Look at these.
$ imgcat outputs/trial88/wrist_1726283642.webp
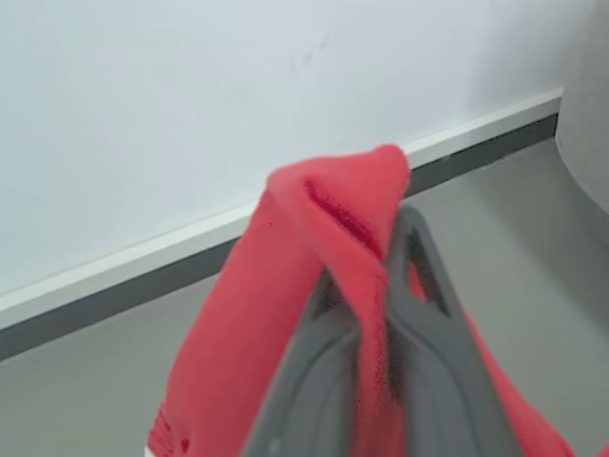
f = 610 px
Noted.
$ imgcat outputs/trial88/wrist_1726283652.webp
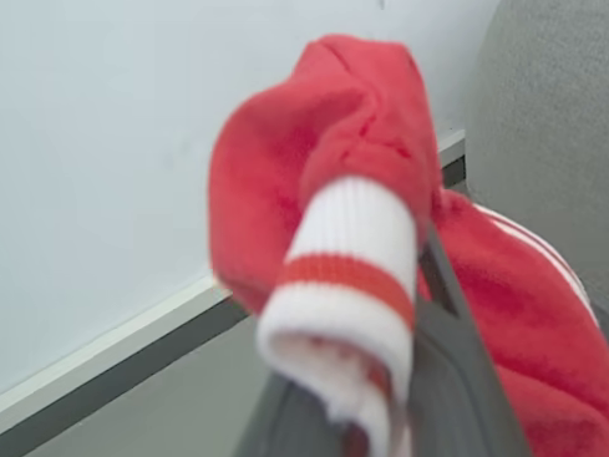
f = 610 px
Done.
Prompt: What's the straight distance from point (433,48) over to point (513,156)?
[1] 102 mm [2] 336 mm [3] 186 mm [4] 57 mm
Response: 3

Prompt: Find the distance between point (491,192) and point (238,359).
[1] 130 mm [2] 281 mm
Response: 2

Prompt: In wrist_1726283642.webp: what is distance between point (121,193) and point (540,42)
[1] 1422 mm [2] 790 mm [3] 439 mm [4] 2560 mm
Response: 3

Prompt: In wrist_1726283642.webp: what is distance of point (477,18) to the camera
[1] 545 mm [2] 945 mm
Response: 1

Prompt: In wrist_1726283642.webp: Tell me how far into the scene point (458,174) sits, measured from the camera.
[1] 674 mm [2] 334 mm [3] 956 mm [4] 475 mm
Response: 1

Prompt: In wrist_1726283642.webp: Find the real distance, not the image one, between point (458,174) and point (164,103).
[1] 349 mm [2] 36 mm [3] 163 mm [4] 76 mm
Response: 1

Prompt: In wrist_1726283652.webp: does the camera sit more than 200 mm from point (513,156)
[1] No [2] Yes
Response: 2

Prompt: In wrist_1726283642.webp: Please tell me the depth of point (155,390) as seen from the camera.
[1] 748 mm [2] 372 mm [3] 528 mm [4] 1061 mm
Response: 3

